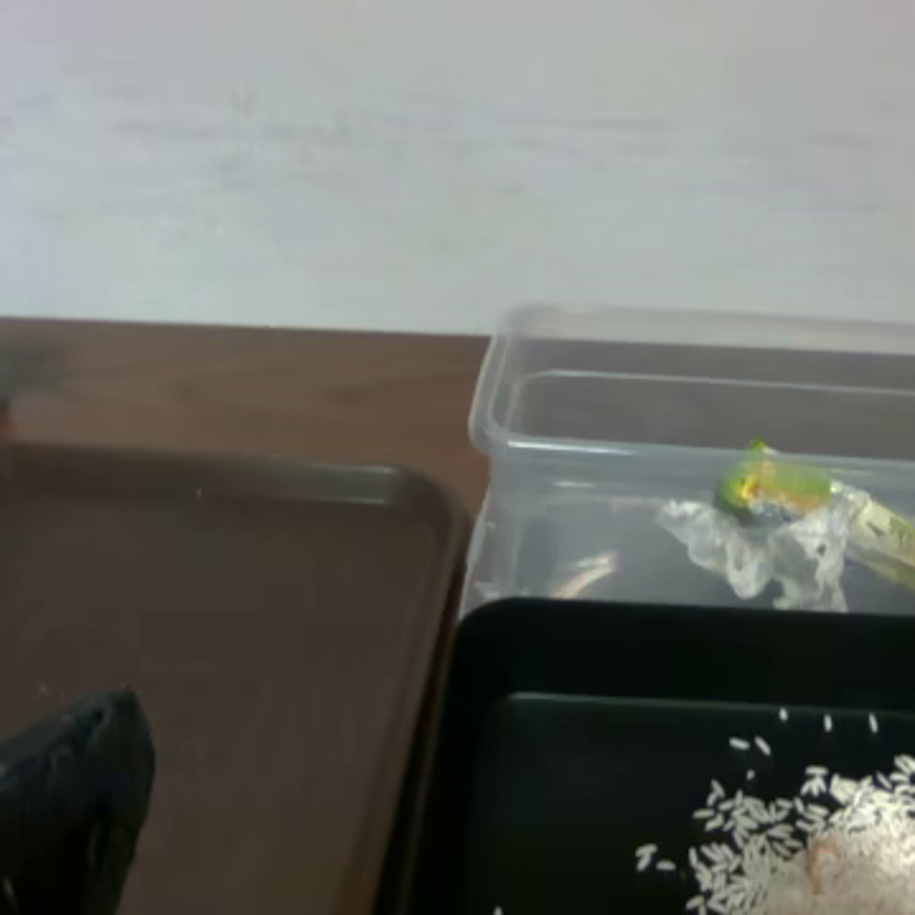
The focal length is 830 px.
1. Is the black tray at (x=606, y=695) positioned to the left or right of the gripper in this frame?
Right.
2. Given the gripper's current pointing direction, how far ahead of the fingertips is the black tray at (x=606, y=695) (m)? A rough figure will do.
Roughly 0.18 meters.
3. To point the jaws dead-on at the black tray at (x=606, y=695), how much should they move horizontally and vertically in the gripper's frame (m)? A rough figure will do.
Right 0.02 meters; down 0.14 meters.
